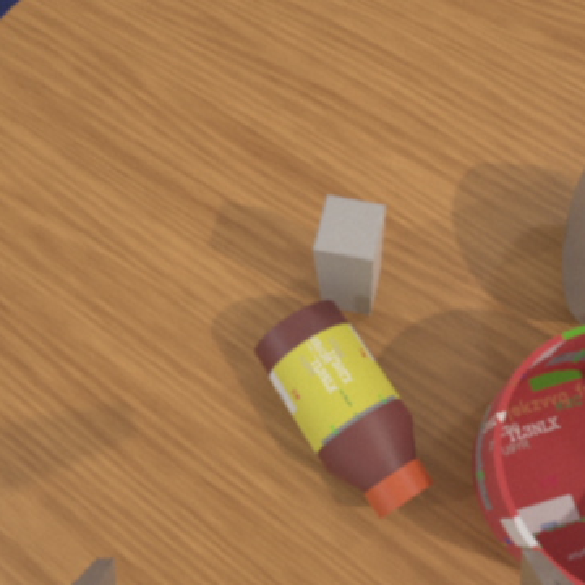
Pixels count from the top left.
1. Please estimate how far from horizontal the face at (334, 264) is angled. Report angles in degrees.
Approx. 90 degrees
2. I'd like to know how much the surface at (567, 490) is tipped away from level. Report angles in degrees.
Approx. 0 degrees
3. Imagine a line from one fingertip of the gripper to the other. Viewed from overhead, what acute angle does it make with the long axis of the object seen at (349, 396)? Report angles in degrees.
Approx. 59 degrees
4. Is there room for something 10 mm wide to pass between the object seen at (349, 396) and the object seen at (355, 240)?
No
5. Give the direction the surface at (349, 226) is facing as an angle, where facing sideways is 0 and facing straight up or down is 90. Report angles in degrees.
Approx. 90 degrees
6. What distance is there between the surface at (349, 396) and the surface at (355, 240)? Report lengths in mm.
Approx. 70 mm
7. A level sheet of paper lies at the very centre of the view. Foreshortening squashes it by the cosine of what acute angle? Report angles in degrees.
Approx. 21 degrees
